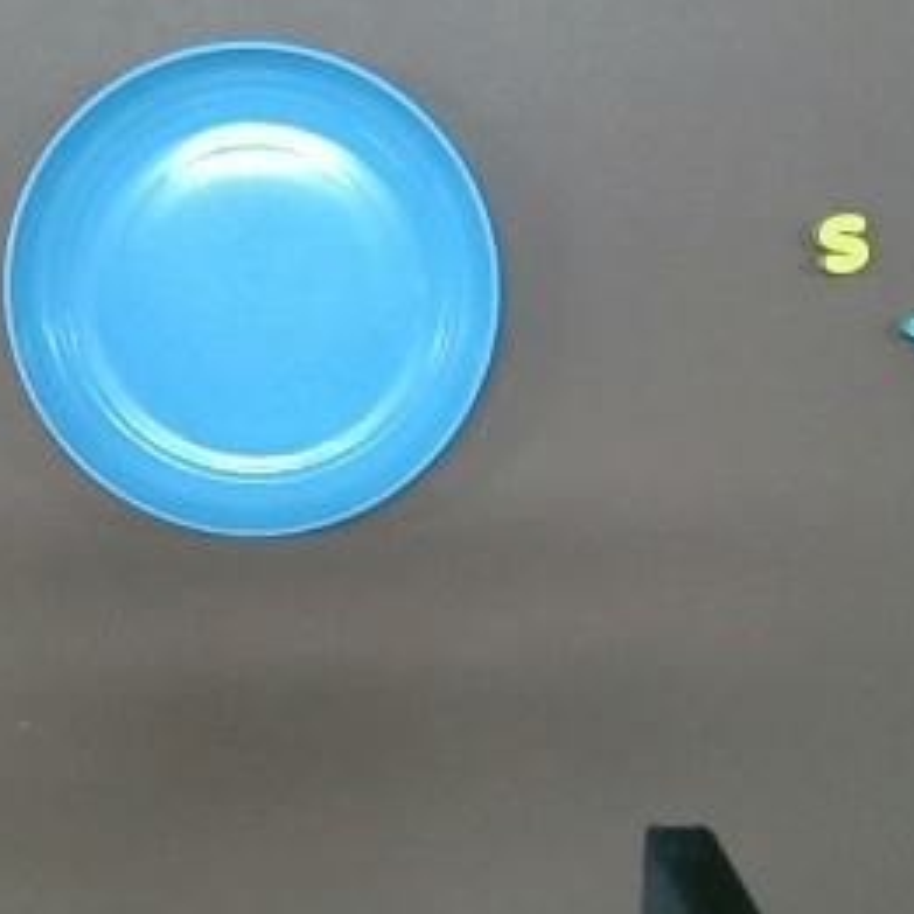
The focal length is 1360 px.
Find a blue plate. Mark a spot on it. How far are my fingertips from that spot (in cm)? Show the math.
Where the fingertips would meet: at (247, 857), depth ≈ 16.4 cm
Blue plate: at (257, 288), depth ≈ 56.0 cm
Ahead = object depth - fingertip depth = 56.0 - 16.4 = 39.6 cm
Right of the fingertips ≈ -2.1 cm
Down from the fingertips ≈ -8.5 cm
Straight-line distance = sqrt(ahead^2 + right^2 + down^2) = sqrt(39.6^2 + (-2.1)^2 + (-8.5)^2) = 40.6 cm
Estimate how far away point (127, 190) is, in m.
0.555
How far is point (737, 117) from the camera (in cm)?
55.9
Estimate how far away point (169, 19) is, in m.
0.556
